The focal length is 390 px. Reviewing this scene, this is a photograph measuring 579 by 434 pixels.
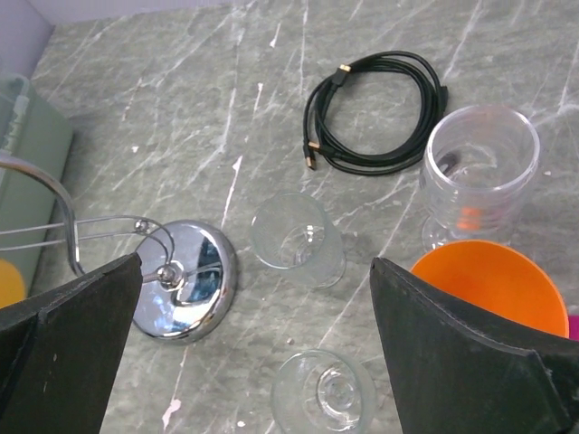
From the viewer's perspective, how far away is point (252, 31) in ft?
1.902

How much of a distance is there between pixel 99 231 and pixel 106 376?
0.471 m

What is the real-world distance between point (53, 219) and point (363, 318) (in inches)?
18.56

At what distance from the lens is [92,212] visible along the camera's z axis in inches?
21.75

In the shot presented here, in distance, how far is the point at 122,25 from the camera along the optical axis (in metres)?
0.687

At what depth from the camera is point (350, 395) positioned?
1.209 feet

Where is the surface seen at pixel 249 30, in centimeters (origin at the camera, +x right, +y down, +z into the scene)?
(-6.1, -27.9, 58.1)

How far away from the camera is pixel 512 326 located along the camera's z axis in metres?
0.085

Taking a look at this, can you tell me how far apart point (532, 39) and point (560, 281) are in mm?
269

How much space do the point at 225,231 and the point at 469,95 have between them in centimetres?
31.7

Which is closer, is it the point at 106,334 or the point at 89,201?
the point at 106,334

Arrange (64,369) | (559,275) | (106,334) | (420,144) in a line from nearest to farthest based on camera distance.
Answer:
(64,369) → (106,334) → (559,275) → (420,144)

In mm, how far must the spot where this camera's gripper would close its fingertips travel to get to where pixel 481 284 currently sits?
171

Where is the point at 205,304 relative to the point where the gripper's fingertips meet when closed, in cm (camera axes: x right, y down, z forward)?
(-7.8, 7.8, 27.7)

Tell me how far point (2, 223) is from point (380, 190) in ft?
1.539

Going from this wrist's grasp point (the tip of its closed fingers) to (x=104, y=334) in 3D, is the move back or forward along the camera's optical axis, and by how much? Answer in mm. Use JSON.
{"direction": "back", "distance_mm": 35}

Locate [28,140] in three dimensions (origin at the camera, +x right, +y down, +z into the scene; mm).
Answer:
(-361, -106, 519)

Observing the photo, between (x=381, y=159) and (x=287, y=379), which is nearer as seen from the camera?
(x=287, y=379)

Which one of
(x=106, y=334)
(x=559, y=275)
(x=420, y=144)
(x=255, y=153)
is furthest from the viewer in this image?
(x=255, y=153)

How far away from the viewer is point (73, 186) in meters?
0.582

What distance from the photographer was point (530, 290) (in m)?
0.224

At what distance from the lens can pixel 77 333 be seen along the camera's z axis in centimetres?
9.8

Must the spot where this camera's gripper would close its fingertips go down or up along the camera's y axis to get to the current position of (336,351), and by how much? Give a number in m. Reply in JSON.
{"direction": "down", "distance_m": 0.114}

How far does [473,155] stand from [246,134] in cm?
31.9

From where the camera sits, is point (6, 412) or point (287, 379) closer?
point (6, 412)

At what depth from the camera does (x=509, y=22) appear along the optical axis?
18.00 inches

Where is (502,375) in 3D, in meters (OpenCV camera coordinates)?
(0.035, 0.026, 0.067)
